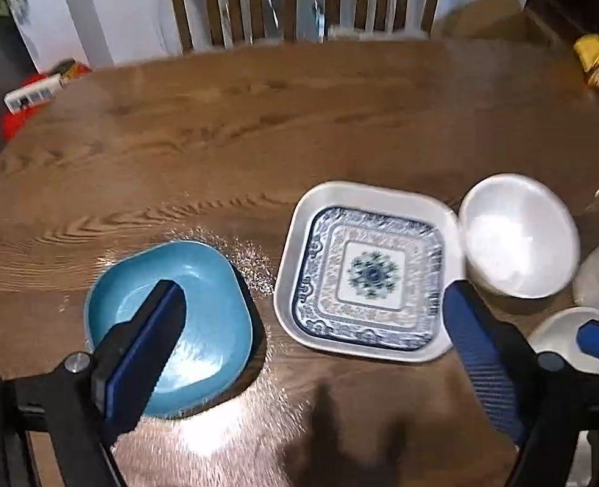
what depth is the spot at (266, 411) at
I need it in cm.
26.4
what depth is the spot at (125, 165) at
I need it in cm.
36.9
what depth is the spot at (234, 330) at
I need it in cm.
28.9
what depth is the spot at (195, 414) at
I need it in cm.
26.1
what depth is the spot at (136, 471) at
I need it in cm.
23.6
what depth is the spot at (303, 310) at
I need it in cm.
29.8
